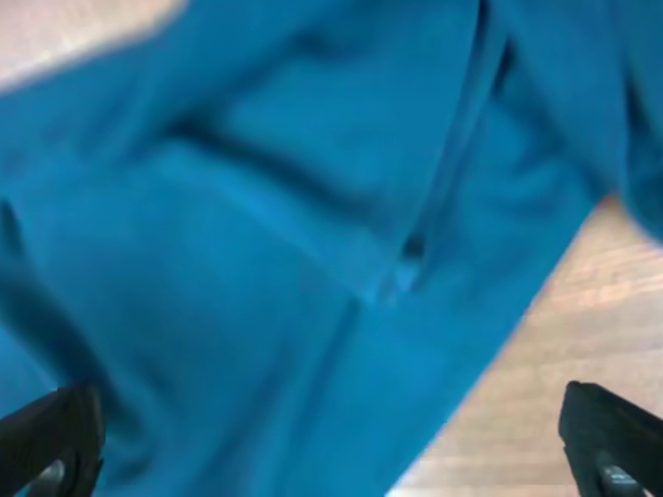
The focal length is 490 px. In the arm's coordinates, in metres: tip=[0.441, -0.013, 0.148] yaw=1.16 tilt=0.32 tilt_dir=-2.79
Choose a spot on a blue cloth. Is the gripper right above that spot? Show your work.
Blue cloth: at (237, 227)
Spot straight below the gripper: (414, 238)
Gap right in the image ≈ -0.091 m
Gap up in the image ≈ 0.001 m
Image right, in the arm's axes = (cos(yaw), sin(yaw)) = (cos(1.16), sin(1.16)) = (0.399, 0.917)
Image up, in the arm's axes = (-sin(yaw), cos(yaw)) = (-0.917, 0.399)
Move = gap right × image right + gap up × image up = -0.091 × (0.399, 0.917) + 0.001 × (-0.917, 0.399) = (-0.037, -0.083) m
New position = tip + move = (0.441, -0.013) + (-0.037, -0.083) = (0.404, -0.096) m
Length of the move = √((-0.037)² + (-0.083)²) = 0.091 m
Lined up (within 0.02 m)? 0.091 ≥ 0.02, so no
